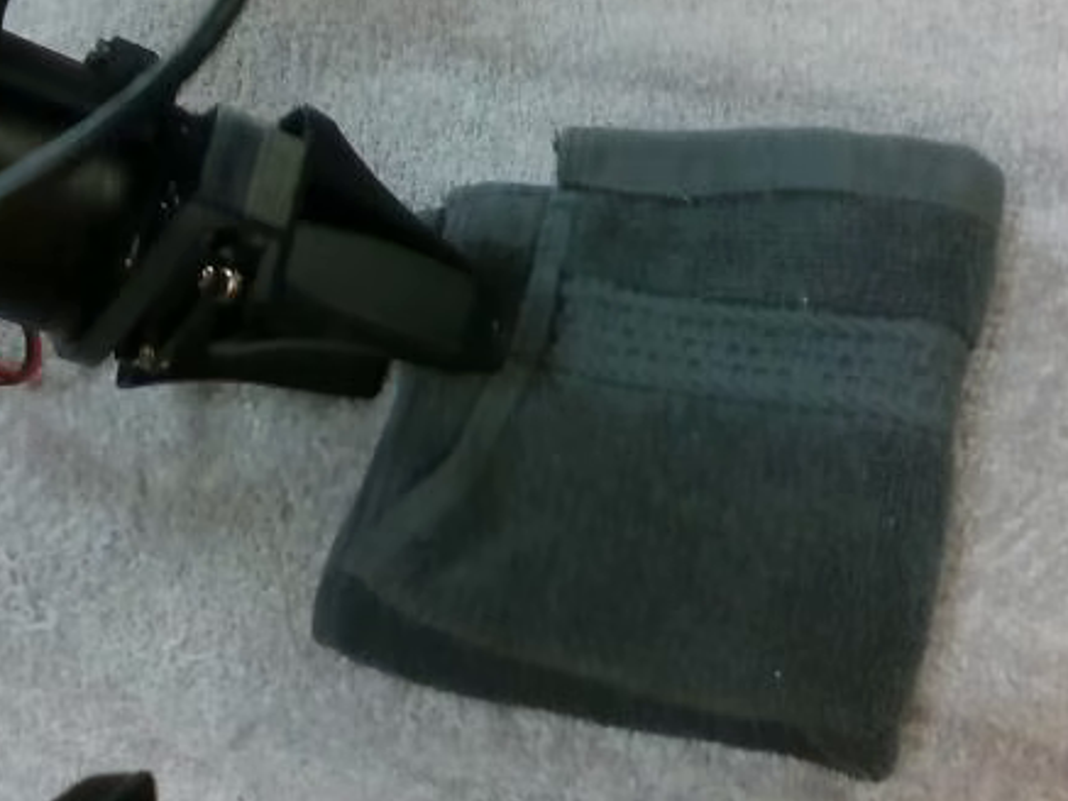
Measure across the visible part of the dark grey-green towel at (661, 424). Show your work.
Physical size: about 16.2 cm
Endpoints: (601, 719), (722, 133)
Size in the image = sqrt((722 - 601)^2 + (719 - 133)^2) = 598 px
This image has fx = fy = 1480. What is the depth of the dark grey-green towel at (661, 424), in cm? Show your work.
Depth = focal length * physical size / size in the image = 1480 * 16.2 / 598 = 40.1 cm
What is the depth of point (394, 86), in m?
0.454
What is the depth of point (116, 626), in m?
0.433
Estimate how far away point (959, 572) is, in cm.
36.9
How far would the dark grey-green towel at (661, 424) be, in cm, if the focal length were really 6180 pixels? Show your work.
Depth = focal length * physical size / size in the image = 6180 * 16.2 / 598 = 167.4 cm
